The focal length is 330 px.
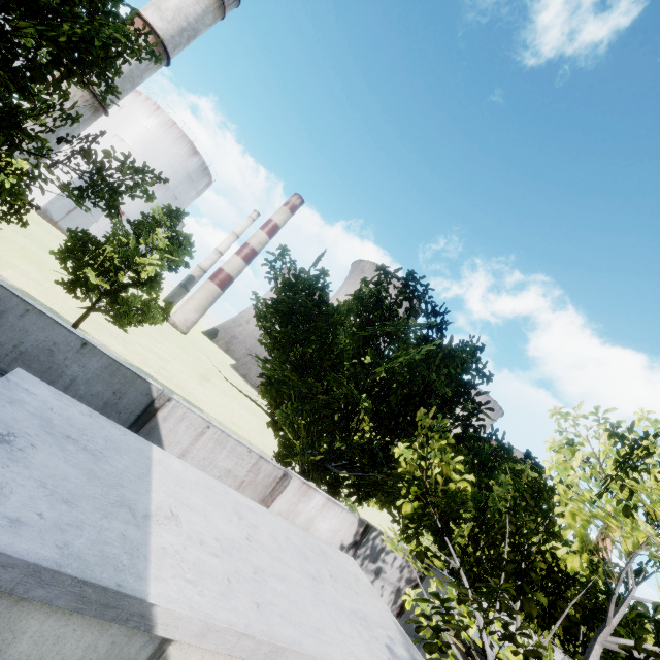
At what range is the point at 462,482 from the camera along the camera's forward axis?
5.17m

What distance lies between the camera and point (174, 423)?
550cm

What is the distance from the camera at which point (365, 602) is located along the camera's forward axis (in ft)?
14.6

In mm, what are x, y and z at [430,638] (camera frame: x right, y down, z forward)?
(1393, 4278, 4570)

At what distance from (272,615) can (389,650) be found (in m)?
1.93

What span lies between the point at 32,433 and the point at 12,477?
2.01 ft

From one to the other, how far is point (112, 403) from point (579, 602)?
936 cm

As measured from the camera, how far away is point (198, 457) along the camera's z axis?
18.9ft

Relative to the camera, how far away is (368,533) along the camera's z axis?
26.4 ft

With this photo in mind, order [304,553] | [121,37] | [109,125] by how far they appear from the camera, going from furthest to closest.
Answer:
[109,125] → [121,37] → [304,553]

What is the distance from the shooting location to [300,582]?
144 inches

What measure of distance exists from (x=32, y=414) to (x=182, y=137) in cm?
9157

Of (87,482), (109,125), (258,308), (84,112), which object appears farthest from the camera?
(109,125)

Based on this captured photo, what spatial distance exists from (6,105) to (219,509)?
8.12 metres

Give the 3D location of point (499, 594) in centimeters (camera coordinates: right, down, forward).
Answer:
(250, 389, 486)

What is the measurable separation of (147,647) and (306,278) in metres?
8.11

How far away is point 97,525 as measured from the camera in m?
2.29

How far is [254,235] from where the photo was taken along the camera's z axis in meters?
69.8

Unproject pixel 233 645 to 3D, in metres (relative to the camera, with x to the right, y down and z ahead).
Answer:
(-0.69, 2.27, 2.38)

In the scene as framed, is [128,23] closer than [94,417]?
No

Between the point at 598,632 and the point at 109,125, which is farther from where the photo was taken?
the point at 109,125

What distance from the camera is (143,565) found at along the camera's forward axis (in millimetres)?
2273

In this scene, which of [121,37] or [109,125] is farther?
[109,125]
